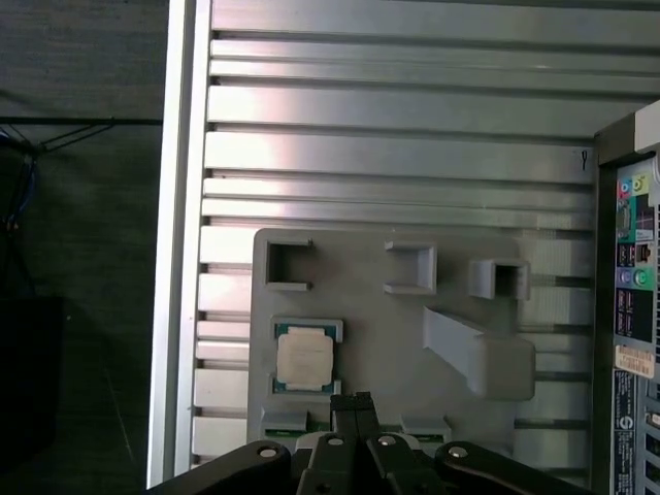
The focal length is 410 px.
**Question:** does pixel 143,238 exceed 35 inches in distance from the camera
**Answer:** yes

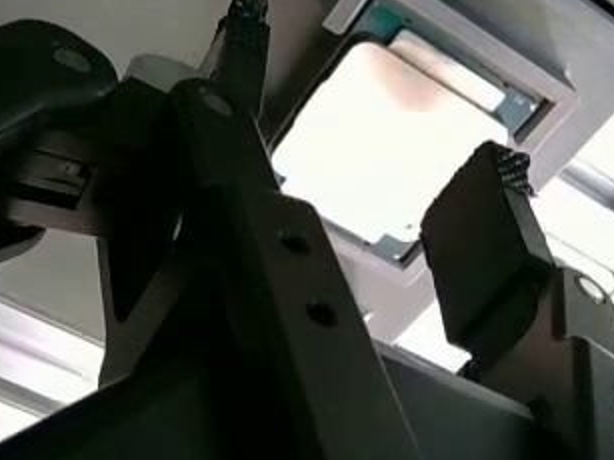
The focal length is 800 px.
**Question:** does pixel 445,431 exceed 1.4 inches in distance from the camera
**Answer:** yes

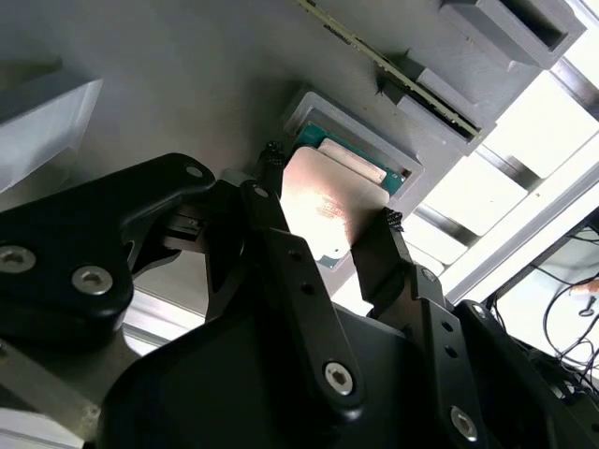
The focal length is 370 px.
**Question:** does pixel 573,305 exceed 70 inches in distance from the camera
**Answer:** no

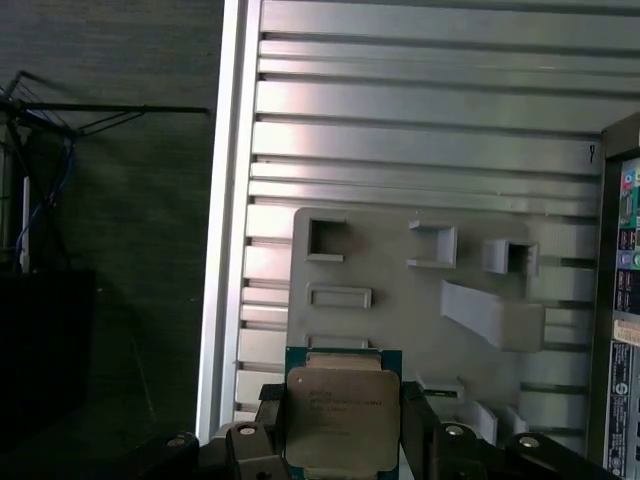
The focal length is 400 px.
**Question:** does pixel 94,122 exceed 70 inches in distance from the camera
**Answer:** no

